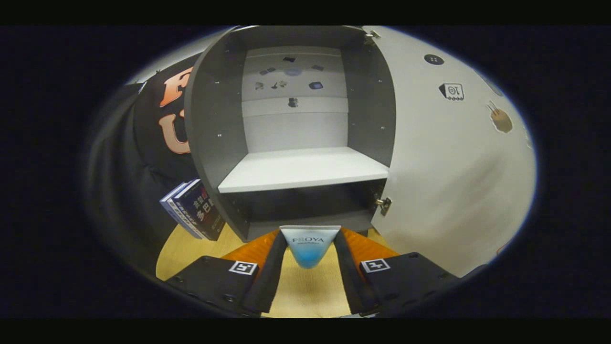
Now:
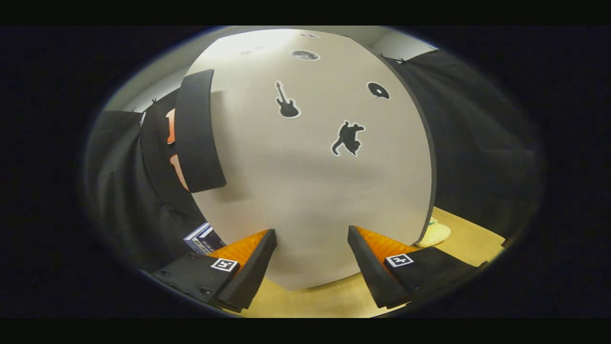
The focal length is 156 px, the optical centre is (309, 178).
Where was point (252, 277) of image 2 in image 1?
on the gripper
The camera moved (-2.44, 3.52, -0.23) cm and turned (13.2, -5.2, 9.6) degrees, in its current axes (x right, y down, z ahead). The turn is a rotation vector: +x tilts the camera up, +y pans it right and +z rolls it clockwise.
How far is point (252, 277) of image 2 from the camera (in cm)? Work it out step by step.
Same point in image 1: it moves with the camera, so can't triangulate
Estimated depth ≈ 7.9 cm
